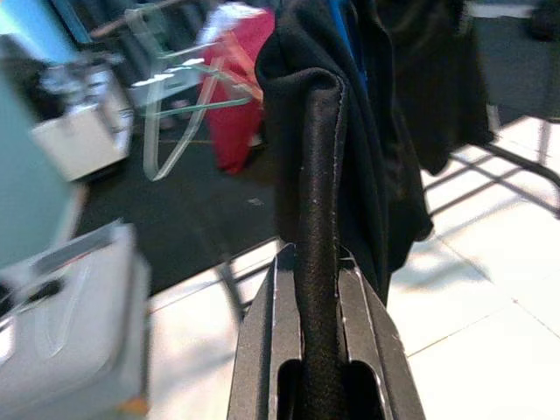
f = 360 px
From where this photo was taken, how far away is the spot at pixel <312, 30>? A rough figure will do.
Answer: 11 centimetres
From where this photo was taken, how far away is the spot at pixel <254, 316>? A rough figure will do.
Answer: 7 centimetres
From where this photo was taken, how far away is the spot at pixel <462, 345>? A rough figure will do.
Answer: 84 centimetres
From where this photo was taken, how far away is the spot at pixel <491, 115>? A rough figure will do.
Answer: 73 centimetres
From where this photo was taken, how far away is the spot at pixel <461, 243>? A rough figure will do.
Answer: 107 centimetres
